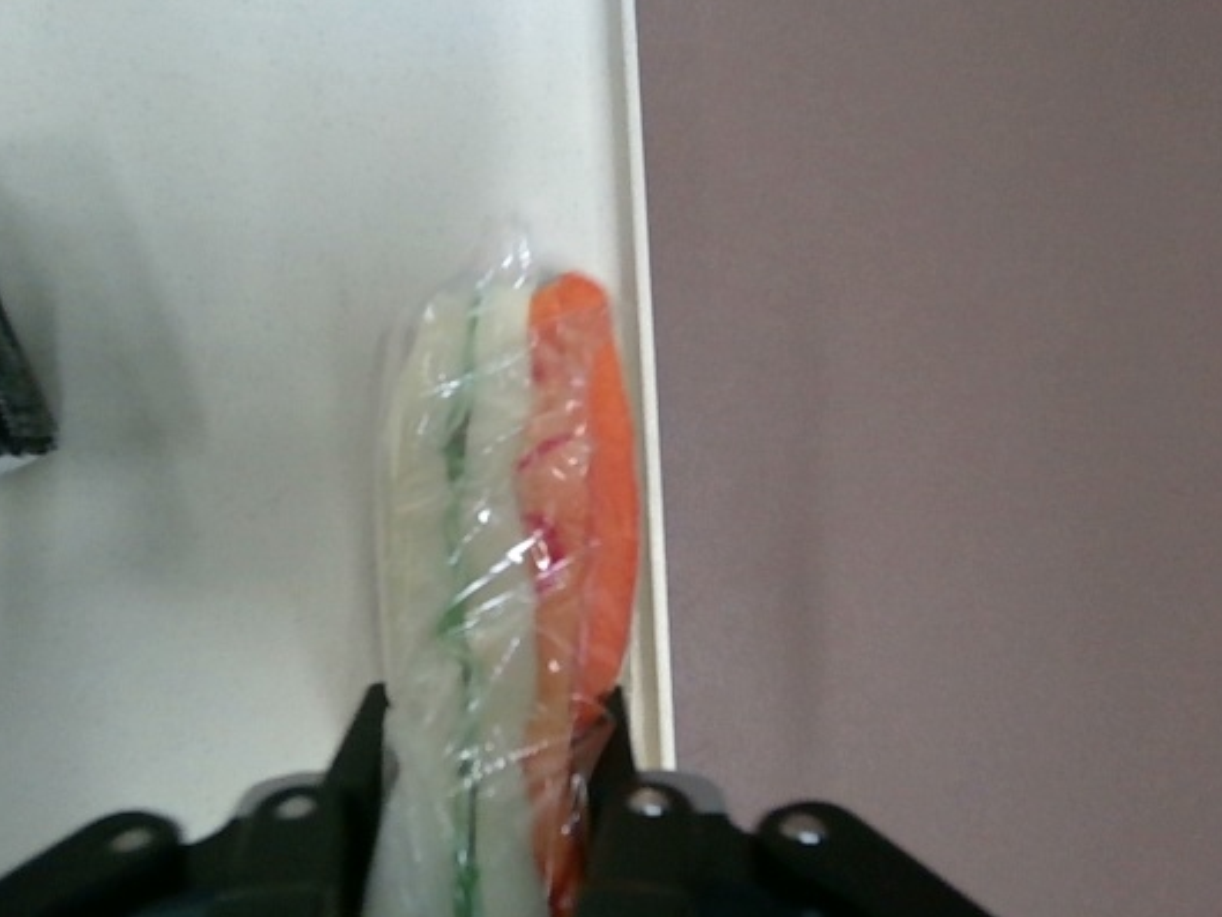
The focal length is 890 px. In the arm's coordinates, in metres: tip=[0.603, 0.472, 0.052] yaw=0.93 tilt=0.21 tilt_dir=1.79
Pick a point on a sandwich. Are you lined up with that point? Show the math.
Sandwich: pixel (502, 534)
Spot straight below the gripper: (501, 724)
Error right in the picture ≈ 0.000 m
Error up in the picture ≈ 0.034 m
Picture right, in the arm's axes = (cos(yaw), sin(yaw)) = (cos(0.93), sin(0.93)) = (0.598, 0.802)
Picture up, in the arm's axes = (-sin(yaw), cos(yaw)) = (-0.802, 0.598)
Move = error right × picture right + error up × picture up = 0.000 × (0.598, 0.802) + 0.034 × (-0.802, 0.598) = (-0.027, 0.020) m
New position = tip + move = (0.603, 0.472) + (-0.027, 0.020) = (0.576, 0.492) m
Length of the move = √((-0.027)² + 0.020²) = 0.034 m
Lined up (within 0.02 m)? 0.034 ≥ 0.02, so no
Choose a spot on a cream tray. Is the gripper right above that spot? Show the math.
Cream tray: pixel (271, 93)
Spot straight below the gripper: (501, 724)
Error right in the picture ≈ -0.049 m
Error up in the picture ≈ 0.132 m
Picture right, in the arm's axes = (cos(yaw), sin(yaw)) = (cos(0.93), sin(0.93)) = (0.598, 0.802)
Picture up, in the arm's axes = (-sin(yaw), cos(yaw)) = (-0.802, 0.598)
Move = error right × picture right + error up × picture up = -0.049 × (0.598, 0.802) + 0.132 × (-0.802, 0.598) = (-0.135, 0.040) m
New position = tip + move = (0.603, 0.472) + (-0.135, 0.040) = (0.468, 0.512) m
Length of the move = √((-0.135)² + 0.040²) = 0.141 m
Lined up (within 0.02 m)? 0.141 ≥ 0.02, so no
